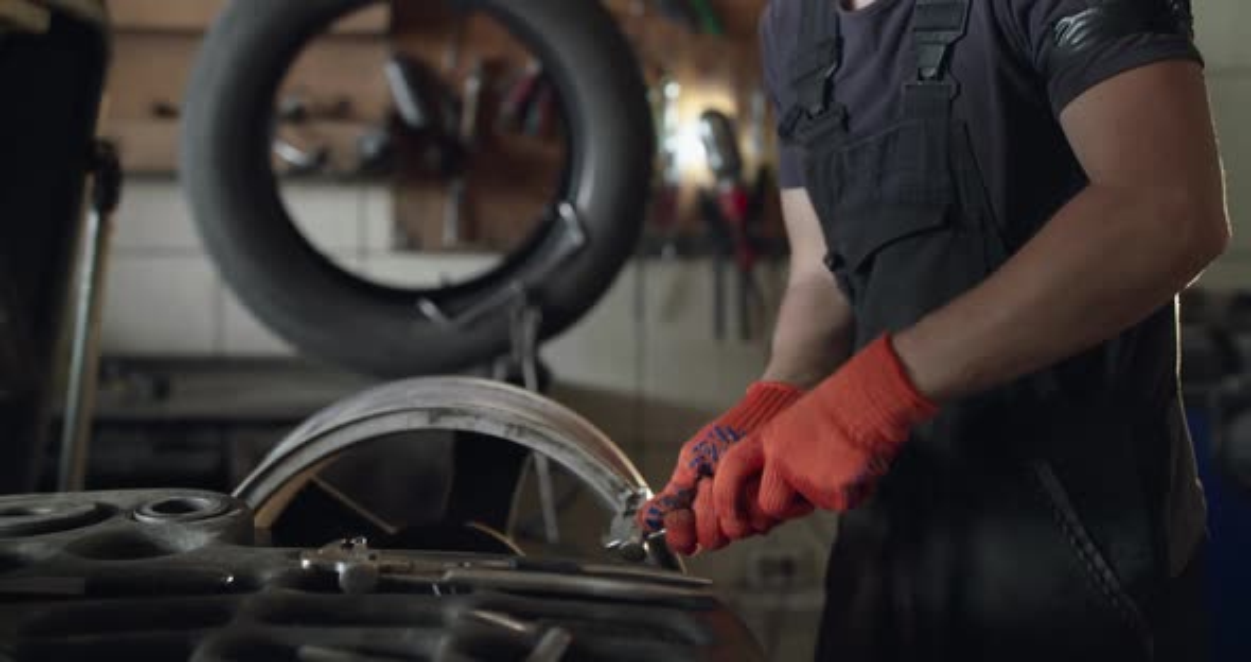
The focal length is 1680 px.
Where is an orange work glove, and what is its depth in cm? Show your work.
Position in the image: (825, 442)
Opposite edges: (719, 516), (910, 380)
Apparent span = √((910 − 719)² + (516 − 380)²) = 234 px
Physical span ≈ 16.2 cm
Depth = focal length × physical span ÷ apparent span = 1680 × 16.2 ÷ 234 = 116.3 cm
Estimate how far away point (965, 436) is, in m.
1.29
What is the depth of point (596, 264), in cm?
168.4
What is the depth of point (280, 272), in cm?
167.2
